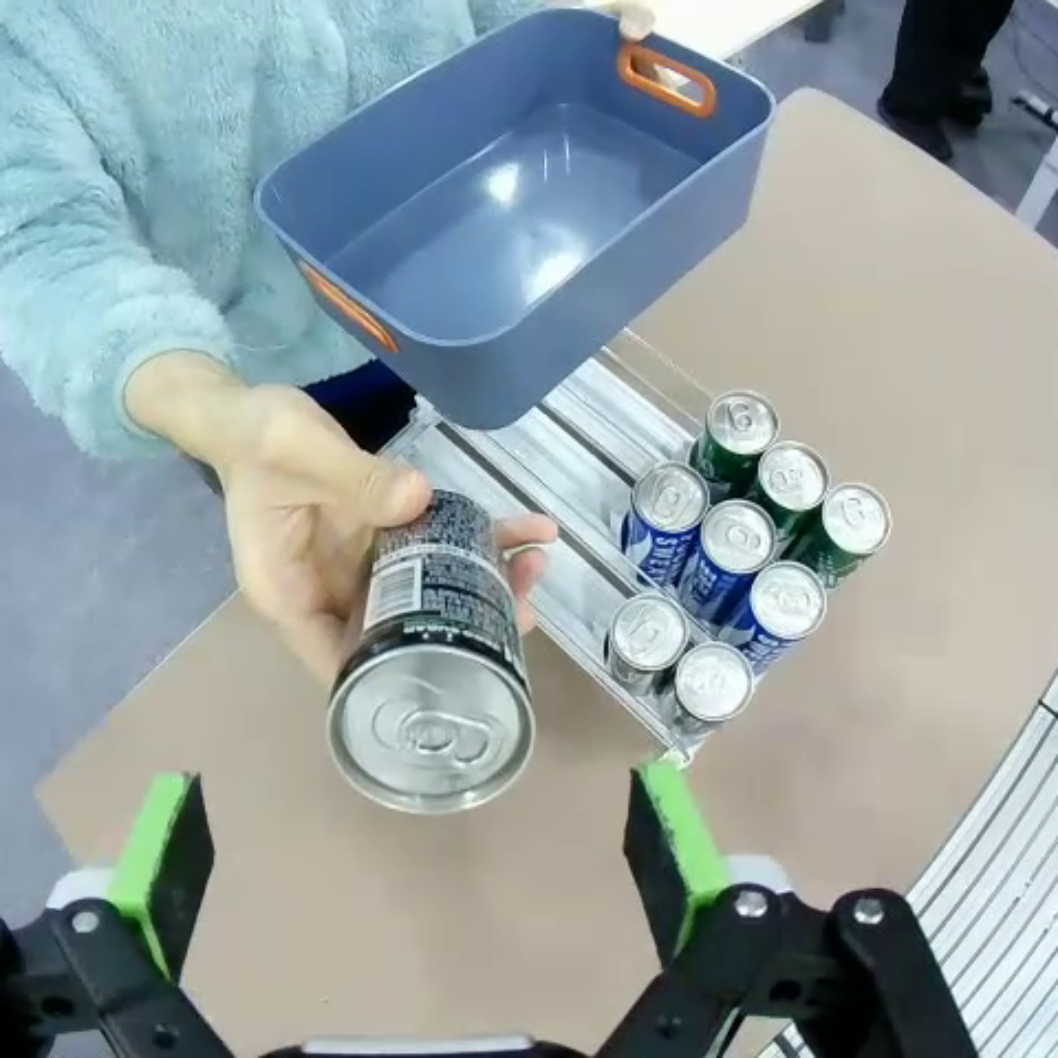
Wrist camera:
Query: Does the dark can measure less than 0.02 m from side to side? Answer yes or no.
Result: no
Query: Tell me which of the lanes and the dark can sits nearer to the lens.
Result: the dark can
